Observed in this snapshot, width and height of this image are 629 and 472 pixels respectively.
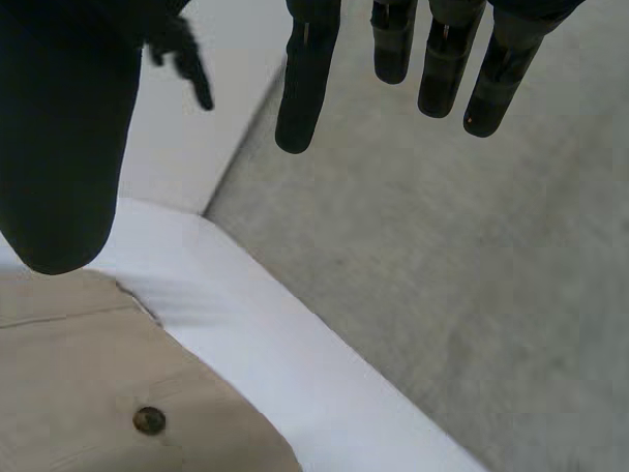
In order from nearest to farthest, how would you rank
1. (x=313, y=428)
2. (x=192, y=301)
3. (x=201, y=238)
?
(x=313, y=428) < (x=192, y=301) < (x=201, y=238)

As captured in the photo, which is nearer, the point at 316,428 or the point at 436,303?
the point at 316,428

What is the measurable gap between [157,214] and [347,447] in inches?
21.24

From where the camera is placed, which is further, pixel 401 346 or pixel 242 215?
pixel 242 215

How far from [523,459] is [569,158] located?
1.277 feet

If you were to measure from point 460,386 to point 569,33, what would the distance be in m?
0.51

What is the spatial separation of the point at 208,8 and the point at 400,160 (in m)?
0.42

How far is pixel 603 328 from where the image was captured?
0.49m

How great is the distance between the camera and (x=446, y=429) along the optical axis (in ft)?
1.86

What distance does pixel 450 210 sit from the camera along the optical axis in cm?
61.6

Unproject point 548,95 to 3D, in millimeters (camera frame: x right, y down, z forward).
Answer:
(327, -196, 563)

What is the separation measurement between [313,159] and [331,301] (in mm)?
271

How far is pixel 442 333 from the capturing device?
0.59 meters

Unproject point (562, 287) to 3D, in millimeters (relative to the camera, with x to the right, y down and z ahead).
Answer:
(315, 65, 519)

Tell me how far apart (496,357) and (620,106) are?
1.185 ft

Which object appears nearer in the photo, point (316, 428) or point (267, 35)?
point (316, 428)

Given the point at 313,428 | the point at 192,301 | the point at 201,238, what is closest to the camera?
the point at 313,428

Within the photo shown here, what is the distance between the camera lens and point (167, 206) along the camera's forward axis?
831 millimetres

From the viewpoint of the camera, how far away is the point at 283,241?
78.7 centimetres

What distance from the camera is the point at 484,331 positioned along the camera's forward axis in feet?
1.84

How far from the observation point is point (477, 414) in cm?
54.9

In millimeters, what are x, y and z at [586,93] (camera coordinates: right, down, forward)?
(363, -190, 538)

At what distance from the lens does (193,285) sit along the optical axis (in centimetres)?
59.5
